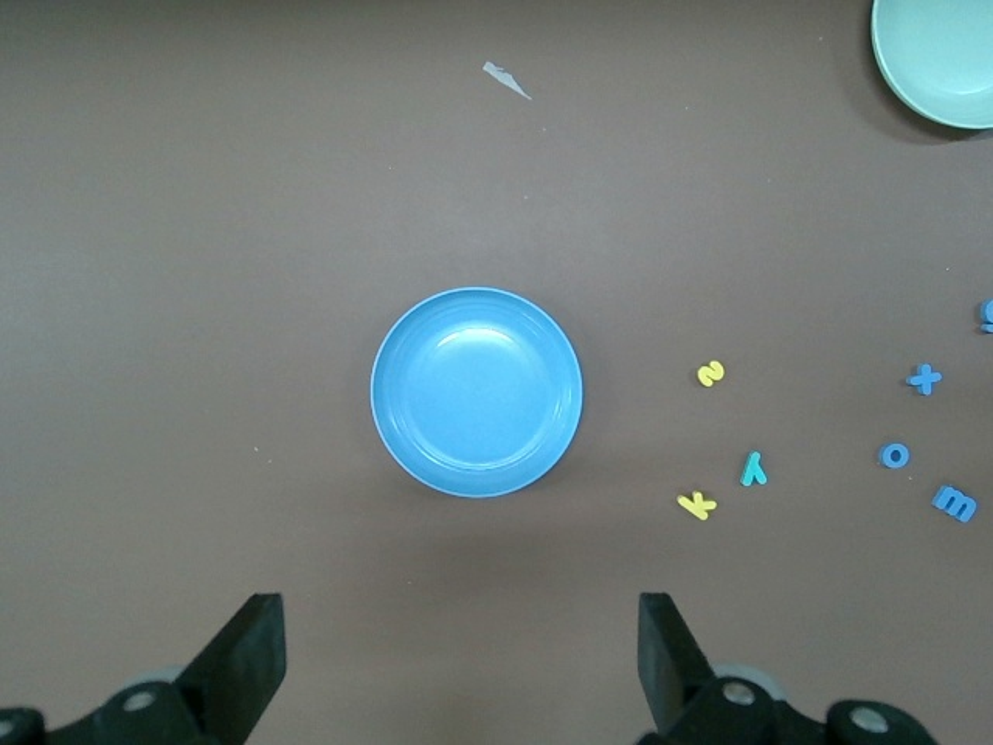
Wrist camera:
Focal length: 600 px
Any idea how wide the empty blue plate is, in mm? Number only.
199

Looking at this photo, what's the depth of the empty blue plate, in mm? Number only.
579

